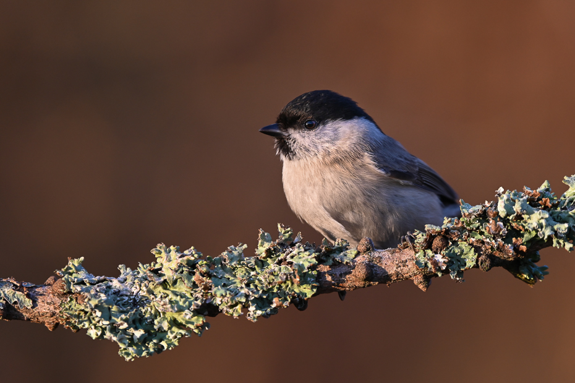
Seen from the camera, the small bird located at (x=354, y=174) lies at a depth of 16.7 cm.
